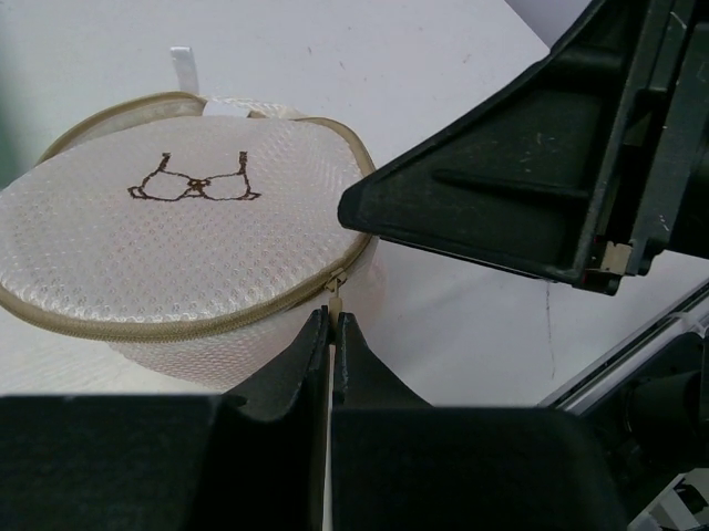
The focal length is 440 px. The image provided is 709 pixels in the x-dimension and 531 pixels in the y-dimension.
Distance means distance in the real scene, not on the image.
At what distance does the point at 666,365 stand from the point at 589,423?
0.097 meters

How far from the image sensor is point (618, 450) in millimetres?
316

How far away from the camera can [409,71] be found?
0.466 m

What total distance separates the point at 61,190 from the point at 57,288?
0.049 m

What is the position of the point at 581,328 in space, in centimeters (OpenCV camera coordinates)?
(19.6, 5.1, 37.0)

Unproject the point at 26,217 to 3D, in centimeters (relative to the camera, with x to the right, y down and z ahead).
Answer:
(-12.4, -1.9, 16.3)

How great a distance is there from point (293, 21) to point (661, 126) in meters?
0.442

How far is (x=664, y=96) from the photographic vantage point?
11.2 centimetres

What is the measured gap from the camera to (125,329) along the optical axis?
0.139 m

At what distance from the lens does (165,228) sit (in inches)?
6.35

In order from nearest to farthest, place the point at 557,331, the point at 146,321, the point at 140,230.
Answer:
the point at 146,321
the point at 140,230
the point at 557,331

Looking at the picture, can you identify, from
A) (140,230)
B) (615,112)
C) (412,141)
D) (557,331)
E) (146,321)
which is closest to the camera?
(615,112)

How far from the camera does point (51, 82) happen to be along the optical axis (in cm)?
37.5

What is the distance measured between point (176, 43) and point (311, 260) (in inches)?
14.88

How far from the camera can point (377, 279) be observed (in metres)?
0.348

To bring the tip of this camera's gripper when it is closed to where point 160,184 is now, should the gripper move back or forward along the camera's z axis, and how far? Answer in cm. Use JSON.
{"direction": "forward", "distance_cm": 2.8}

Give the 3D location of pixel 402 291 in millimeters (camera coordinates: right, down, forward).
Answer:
(40, 19, 353)

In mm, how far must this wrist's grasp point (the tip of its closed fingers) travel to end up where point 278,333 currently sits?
28

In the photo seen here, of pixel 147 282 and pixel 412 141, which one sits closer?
pixel 147 282

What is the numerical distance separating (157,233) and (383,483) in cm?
15.2

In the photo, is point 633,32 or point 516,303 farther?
point 516,303

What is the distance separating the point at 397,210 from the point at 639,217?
0.229 ft

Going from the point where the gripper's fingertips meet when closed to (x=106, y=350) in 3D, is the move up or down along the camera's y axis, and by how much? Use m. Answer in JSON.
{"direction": "down", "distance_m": 0.038}

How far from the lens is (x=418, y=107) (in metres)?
0.445

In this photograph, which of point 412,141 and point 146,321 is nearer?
point 146,321

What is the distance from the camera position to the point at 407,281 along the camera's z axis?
1.172 feet

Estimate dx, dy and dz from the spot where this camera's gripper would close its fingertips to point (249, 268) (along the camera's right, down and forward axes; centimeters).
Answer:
(-3.0, -1.8, 0.3)
